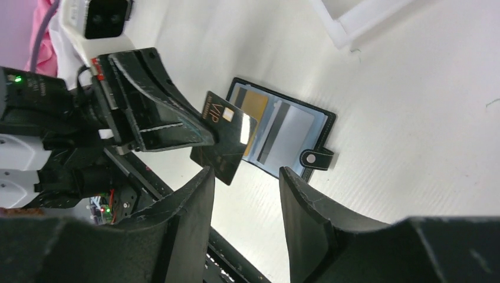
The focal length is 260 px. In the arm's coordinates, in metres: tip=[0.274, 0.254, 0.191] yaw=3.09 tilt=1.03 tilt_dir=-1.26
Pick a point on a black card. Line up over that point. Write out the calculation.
Black card: pixel (232, 124)
Where the gripper would land: (318, 162)
Gap right in the image ~ -0.049 m
Gap up in the image ~ 0.037 m
Image right, in the arm's axes = (cos(yaw), sin(yaw)) = (cos(3.09), sin(3.09)) = (-0.999, 0.052)
Image up, in the arm's axes = (-sin(yaw), cos(yaw)) = (-0.052, -0.999)
Move = gap right * image right + gap up * image up = -0.049 * (-0.999, 0.052) + 0.037 * (-0.052, -0.999) = (0.047, -0.040) m
Goal = tip + move = (0.274, 0.254) + (0.047, -0.040) = (0.321, 0.214) m
Length of the move = sqrt(0.047**2 + (-0.040)**2) = 0.062 m
Already lined up (within 0.02 m)? 0.062 >= 0.02, so no
